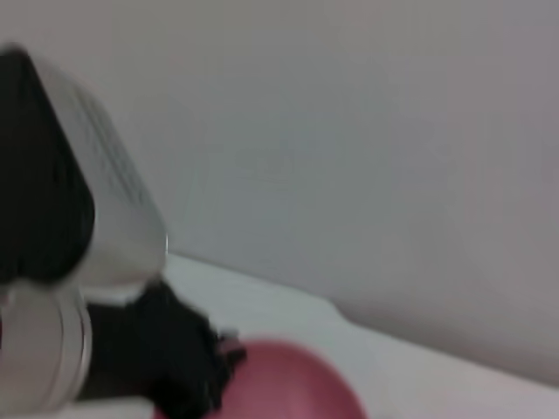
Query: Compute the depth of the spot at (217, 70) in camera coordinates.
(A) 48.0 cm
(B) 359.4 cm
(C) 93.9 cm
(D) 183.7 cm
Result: A
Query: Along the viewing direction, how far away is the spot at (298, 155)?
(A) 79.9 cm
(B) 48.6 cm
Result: B
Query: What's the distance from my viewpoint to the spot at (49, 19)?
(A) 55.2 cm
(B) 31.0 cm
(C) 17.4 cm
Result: A
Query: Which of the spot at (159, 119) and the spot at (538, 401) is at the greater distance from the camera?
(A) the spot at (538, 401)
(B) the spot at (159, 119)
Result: B
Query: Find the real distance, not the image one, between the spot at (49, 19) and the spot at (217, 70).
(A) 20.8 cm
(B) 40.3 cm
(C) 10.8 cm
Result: A
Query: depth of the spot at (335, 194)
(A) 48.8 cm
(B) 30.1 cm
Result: A
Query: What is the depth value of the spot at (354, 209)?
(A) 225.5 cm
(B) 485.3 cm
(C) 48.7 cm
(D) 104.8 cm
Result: C
